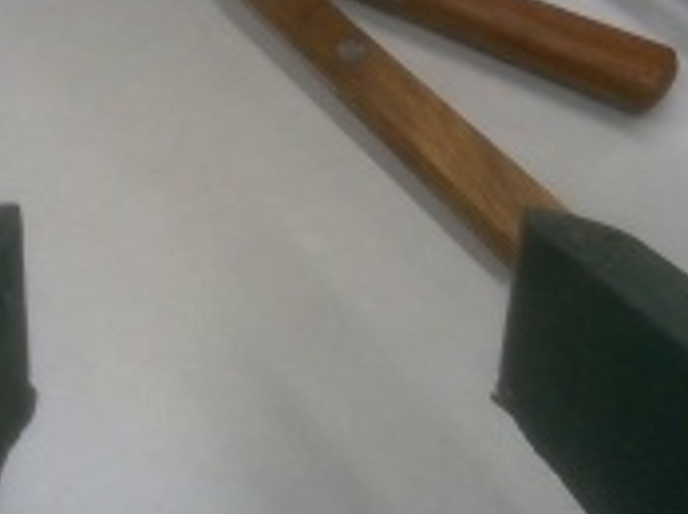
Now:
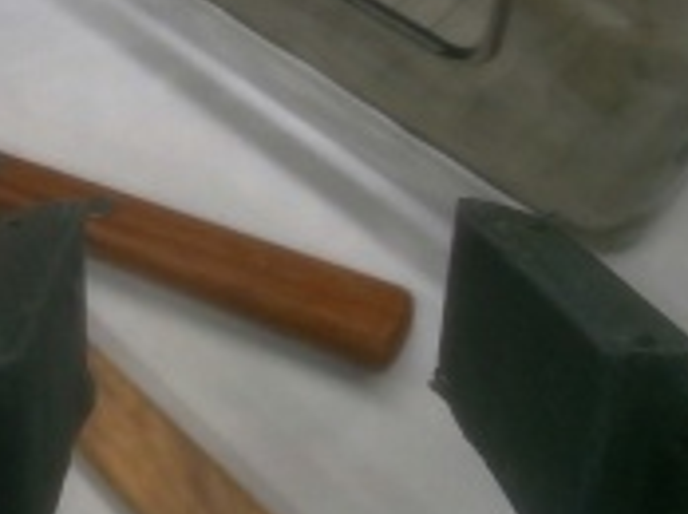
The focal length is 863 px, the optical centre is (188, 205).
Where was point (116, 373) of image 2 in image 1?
[425, 88]
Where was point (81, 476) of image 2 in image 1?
[380, 167]
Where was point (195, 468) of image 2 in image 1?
[490, 153]
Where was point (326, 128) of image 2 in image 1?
out of view
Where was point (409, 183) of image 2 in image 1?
out of view
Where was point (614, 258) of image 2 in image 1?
out of view
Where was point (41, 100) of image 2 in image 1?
out of view
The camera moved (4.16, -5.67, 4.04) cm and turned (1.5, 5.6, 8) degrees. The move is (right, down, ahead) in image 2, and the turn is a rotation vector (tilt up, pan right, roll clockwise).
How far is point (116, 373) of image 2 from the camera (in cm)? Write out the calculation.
Same point in image 1: (425, 88)
Lens distortion: small
With the camera's turn undone = (425, 88) rotated by (-1.5, -5.6, -8) degrees = (320, 88)
Disparity in y = 88 - 373 = -285 px
Pixels from centre = 88 - 205 = -117 px
Depth = (focal length · move down - pixels from centre · move ahead) / disparity = (863 · (-5.67) - (-117) · 4.04) / (-285) = (-4893.21 - (-472.68)) / (-285) = -4420.53 / (-285) = 15.5 cm
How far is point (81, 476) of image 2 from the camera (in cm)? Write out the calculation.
Same point in image 1: (380, 167)
Lens distortion: small
With the camera's turn undone = (380, 167) rotated by (-1.5, -5.6, -8) degrees = (288, 170)
Disparity in y = 170 - 476 = -306 px
Pixels from centre = 170 - 205 = -35 px
Depth = (focal length · move down - pixels from centre · move ahead) / disparity = (863 · (-5.67) - (-35) · 4.04) / (-306) = (-4893.21 - (-141.4)) / (-306) = -4751.81 / (-306) = 15.5 cm
